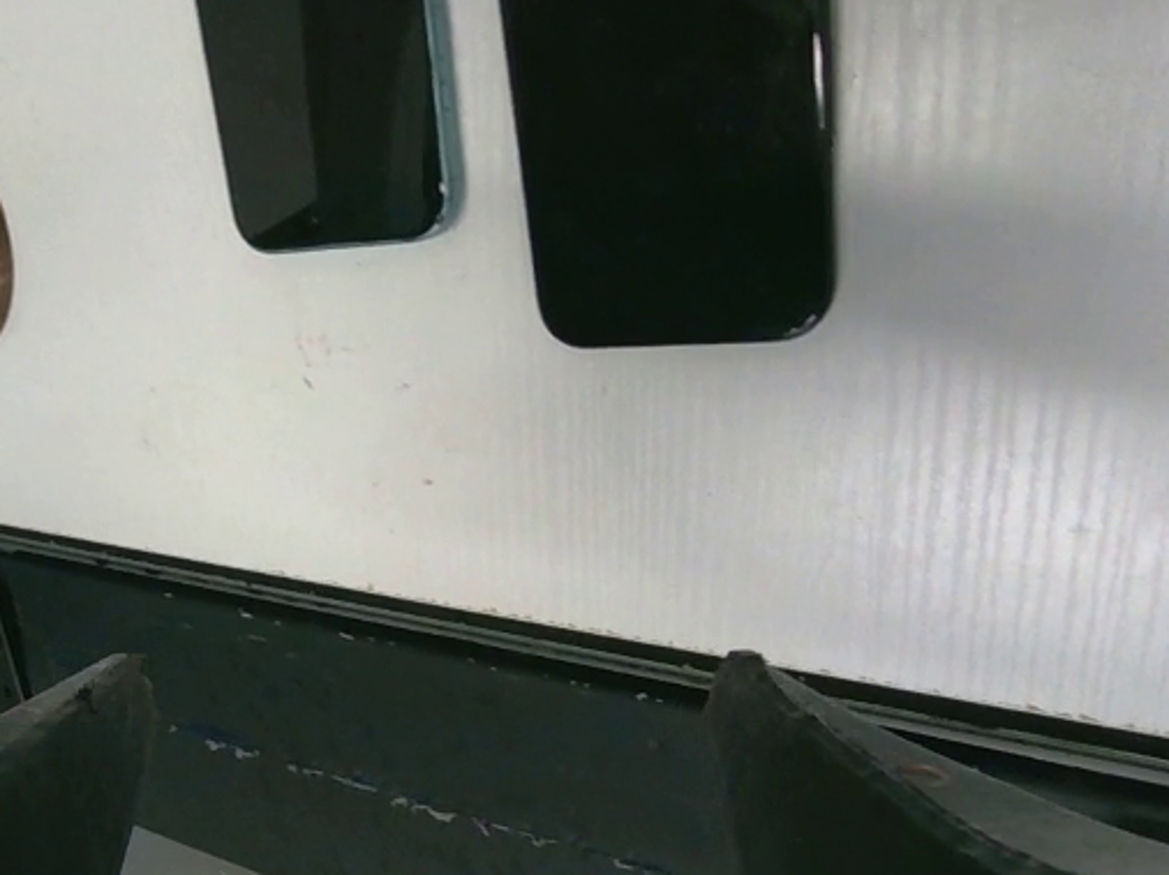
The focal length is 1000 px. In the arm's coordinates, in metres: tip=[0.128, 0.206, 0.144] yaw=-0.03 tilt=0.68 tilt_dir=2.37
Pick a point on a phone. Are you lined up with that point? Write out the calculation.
Phone: pixel (668, 77)
Spot straight below the gripper: (706, 430)
Offset right in the image ≈ -0.015 m
Offset up in the image ≈ 0.081 m
Image right, in the arm's axes = (cos(yaw), sin(yaw)) = (cos(-0.03), sin(-0.03)) = (1.000, -0.030)
Image up, in the arm's axes = (-sin(yaw), cos(yaw)) = (0.030, 1.000)
Move = offset right * image right + offset up * image up = -0.015 * (1.000, -0.030) + 0.081 * (0.030, 1.000) = (-0.013, 0.081) m
Target = tip + move = (0.128, 0.206) + (-0.013, 0.081) = (0.115, 0.287) m
Distance to move = sqrt((-0.013)^2 + 0.081^2) = 0.082 m
Lined up (within 0.02 m)? 0.082 >= 0.02, so no
